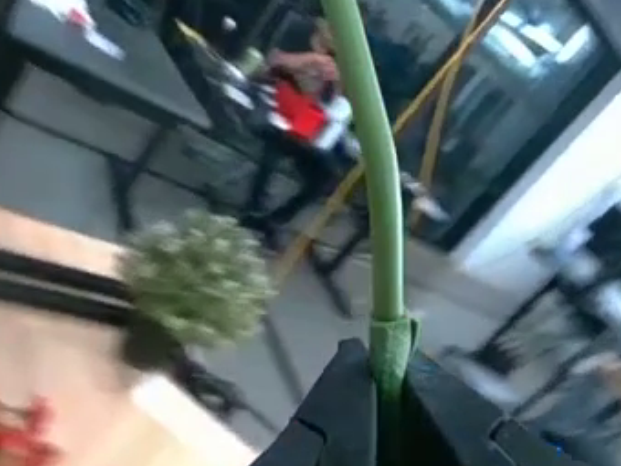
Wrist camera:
Query: Taking 2.6 m as the threshold, is the spot at <473, 362> beyond it from the camera? (yes/no)
Result: yes
Query: Which is further into the scene, the spot at <572, 333> or the spot at <134, 15>?
Result: spot at <572, 333>
Query: Is the spot at <282, 72> nearer than 1.4 m to the camera or not? (yes/no)
Result: no
Query: From the camera, how far is the spot at <594, 271>? Report lengths in meters. Digits only.
Result: 3.13
Query: Between the spot at <6, 271> and the spot at <326, 421>, which is at greater depth?
Result: spot at <6, 271>
Query: How far is the spot at <282, 72> from the spot at <6, 271>? Report lengths in meters. Digits only.
Result: 2.27
Query: Distance of the spot at <134, 15> relative to the spot at <473, 362>? Report lengths in meters. Digits only.
Result: 2.99
